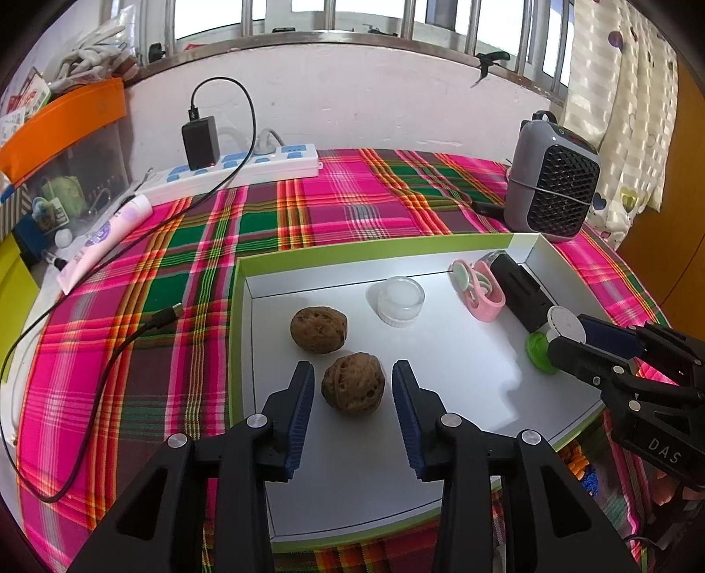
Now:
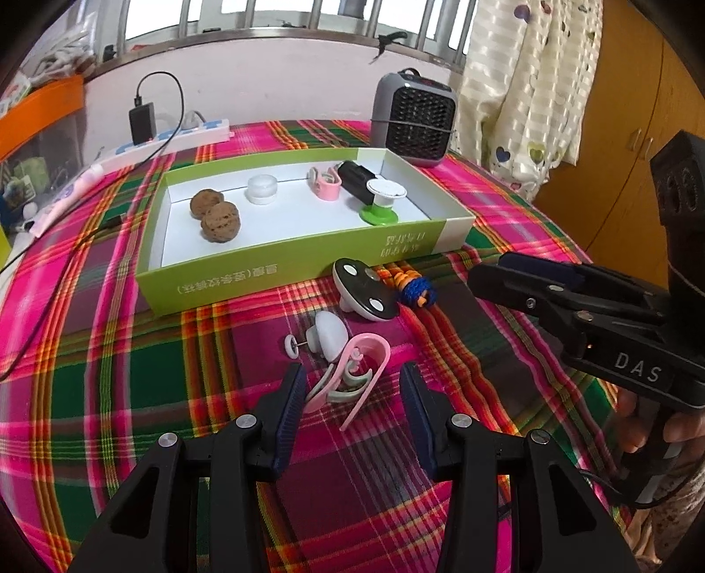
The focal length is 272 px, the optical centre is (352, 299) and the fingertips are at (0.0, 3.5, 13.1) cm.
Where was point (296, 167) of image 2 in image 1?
[436, 258]
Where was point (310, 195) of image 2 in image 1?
[460, 309]
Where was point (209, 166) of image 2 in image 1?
[312, 251]
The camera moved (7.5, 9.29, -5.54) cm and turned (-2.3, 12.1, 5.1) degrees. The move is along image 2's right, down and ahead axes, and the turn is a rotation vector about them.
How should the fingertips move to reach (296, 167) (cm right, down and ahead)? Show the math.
Match in image 1: (436, 258)
Lens distortion: too large to triangulate
Depth by eye: about 24.7 cm
Right of the camera: about -5.6 cm
Down from the camera: about -13.3 cm
From the fingertips = (right, down, depth) - fingertips = (-5.6, -13.3, 24.7) - (0.0, 3.5, 13.1) = (-5.6, -16.8, 11.6) cm
Would closing now pinch that exact spot? no
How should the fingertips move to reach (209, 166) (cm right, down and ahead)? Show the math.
Match in image 1: (312, 251)
Lens distortion: too large to triangulate
Depth by eye: about 20.4 cm
Right of the camera: about -13.2 cm
Down from the camera: about -12.3 cm
From the fingertips = (right, down, depth) - fingertips = (-13.2, -12.3, 20.4) - (0.0, 3.5, 13.1) = (-13.2, -15.8, 7.3) cm
Would closing now pinch that exact spot? no
